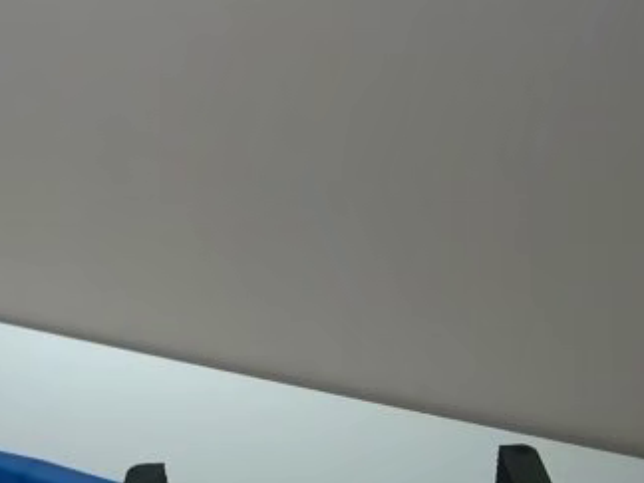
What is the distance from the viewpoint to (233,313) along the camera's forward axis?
648mm

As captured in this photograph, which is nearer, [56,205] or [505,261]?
[505,261]

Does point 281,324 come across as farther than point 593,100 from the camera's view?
Yes

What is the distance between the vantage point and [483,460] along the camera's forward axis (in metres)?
0.552

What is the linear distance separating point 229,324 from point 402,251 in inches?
6.57

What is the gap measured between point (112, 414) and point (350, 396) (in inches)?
7.45

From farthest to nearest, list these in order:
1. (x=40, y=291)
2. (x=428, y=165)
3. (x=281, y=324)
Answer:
(x=40, y=291) > (x=281, y=324) > (x=428, y=165)

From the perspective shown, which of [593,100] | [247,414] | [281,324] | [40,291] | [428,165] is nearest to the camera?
[593,100]

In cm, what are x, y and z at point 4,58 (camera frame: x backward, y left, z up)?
(-64.1, 25.9, 14.9)

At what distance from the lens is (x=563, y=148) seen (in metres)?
0.520

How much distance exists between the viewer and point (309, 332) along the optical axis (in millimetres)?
631

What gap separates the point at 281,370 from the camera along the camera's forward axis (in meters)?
0.650

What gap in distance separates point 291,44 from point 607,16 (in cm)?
20.9

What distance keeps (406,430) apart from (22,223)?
0.380 meters

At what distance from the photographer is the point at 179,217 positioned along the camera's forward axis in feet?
2.085

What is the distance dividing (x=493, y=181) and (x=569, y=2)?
0.404ft

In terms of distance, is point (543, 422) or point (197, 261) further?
point (197, 261)

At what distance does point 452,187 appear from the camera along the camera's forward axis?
55.4 centimetres

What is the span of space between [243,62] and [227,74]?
0.64 inches

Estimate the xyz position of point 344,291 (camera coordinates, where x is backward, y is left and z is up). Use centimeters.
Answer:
(-60.8, -1.8, -3.9)

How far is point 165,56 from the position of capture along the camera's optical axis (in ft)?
1.947

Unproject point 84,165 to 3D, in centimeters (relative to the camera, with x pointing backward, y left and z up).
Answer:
(-64.9, 19.7, 6.2)

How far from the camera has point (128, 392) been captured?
2.035ft
